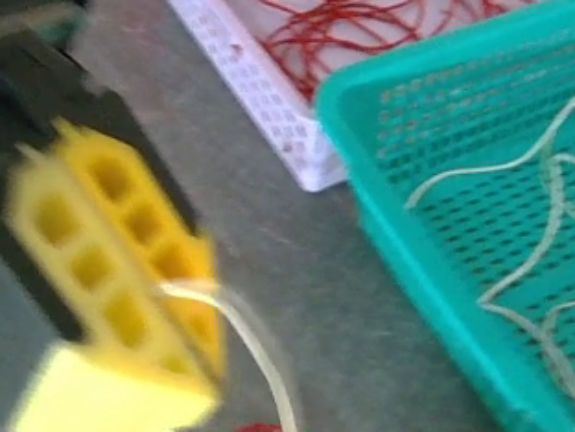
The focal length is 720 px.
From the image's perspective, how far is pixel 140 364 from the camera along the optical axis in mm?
142

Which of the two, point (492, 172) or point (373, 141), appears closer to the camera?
point (373, 141)

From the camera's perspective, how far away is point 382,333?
42.2 centimetres

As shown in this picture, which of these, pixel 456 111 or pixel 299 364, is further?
pixel 456 111

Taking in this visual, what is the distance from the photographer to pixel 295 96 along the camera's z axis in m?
0.415

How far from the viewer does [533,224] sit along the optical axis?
0.471 metres

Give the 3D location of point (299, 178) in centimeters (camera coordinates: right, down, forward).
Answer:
(0.8, -2.5, 47.6)

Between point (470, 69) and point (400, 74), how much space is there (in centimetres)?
5.5

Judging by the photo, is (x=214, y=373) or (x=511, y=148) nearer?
(x=214, y=373)

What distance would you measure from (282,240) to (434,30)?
237 mm

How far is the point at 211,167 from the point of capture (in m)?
0.485

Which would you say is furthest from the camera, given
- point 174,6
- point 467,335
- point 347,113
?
point 174,6

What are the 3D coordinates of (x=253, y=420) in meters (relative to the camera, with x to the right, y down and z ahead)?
(-0.018, 0.109, 0.387)

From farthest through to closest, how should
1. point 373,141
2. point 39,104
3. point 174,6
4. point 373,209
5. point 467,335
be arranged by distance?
point 174,6 > point 373,141 > point 373,209 > point 467,335 > point 39,104

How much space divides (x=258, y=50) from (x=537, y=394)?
25.4 centimetres

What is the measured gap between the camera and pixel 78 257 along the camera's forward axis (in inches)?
5.56

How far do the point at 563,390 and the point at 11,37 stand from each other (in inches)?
13.97

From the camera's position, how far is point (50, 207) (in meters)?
0.143

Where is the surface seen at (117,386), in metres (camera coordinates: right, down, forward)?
(-0.033, 0.033, 0.139)

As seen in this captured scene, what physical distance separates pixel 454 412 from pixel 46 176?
0.314m

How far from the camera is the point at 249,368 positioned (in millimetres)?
404

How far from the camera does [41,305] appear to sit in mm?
129

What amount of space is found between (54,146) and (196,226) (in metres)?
0.038
